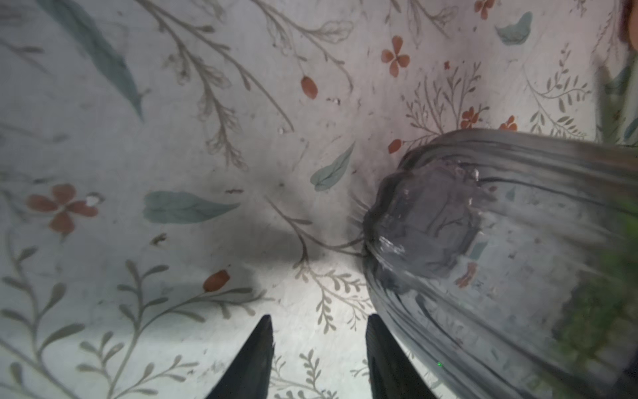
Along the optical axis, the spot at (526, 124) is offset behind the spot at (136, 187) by 6.5 cm.
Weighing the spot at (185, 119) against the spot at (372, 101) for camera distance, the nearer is the spot at (185, 119).
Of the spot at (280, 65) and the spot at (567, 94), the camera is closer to the spot at (280, 65).
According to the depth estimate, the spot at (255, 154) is 8.8 cm from the camera.
